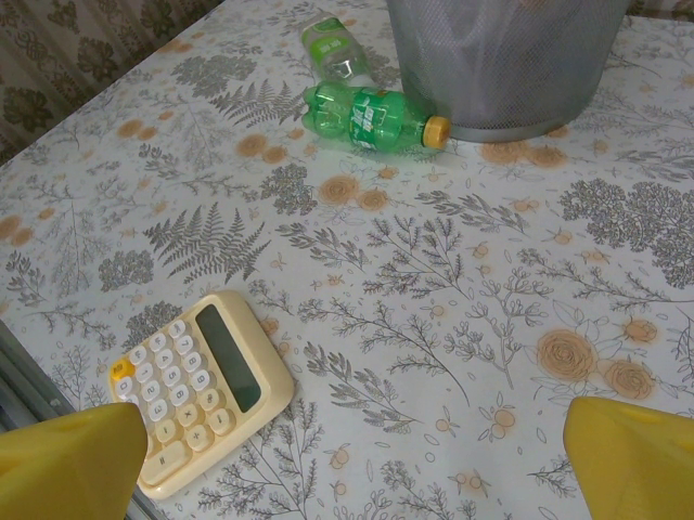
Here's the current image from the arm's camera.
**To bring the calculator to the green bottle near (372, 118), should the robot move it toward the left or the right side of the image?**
Right.

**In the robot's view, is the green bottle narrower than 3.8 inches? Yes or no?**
Yes.

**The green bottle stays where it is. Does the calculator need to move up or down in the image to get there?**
Up.

